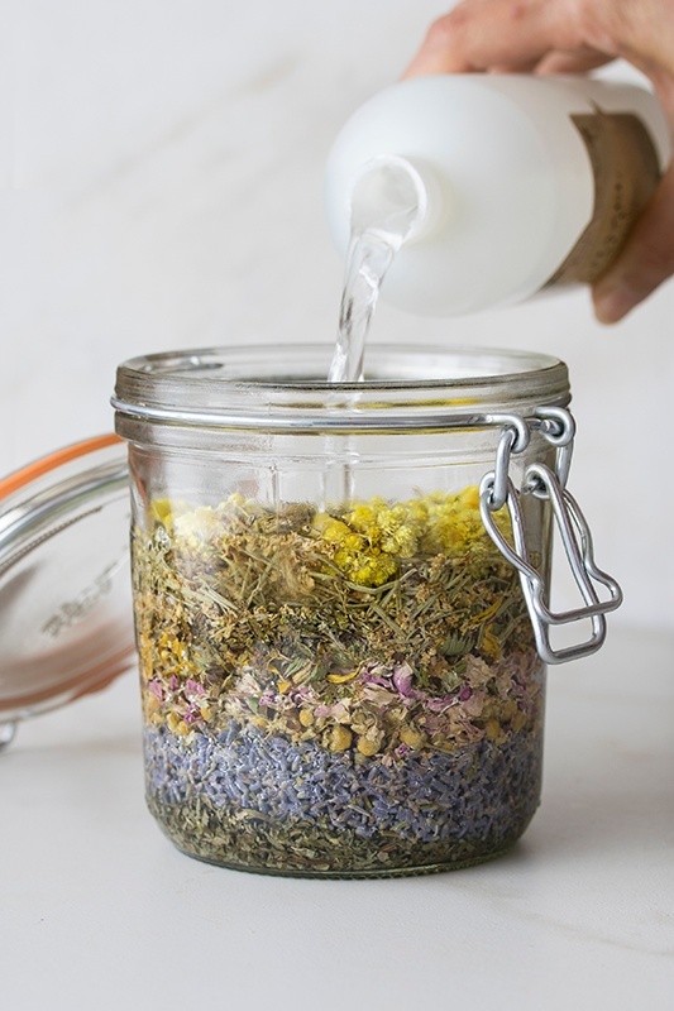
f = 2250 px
the jar rim observed depth (inches) ... 19.9
the bottle label distance from lens (inches) ... 24.3
the metal clasp on jar at (565, 526) compared to pixel (624, 806), nearer ... metal clasp on jar at (565, 526)
the glass jar at (345, 600) depth from viewpoint (inches) ... 20.1
camera range to the white plastic bottle (inches) ... 22.6
distance camera to pixel (319, 367) (inches) ... 23.7
d(the metal clasp on jar at (565, 526), the glass jar at (345, 600)) (inches) ... 2.1
d(the bottle label at (611, 190), the jar rim at (333, 405)) (inches) ... 5.9
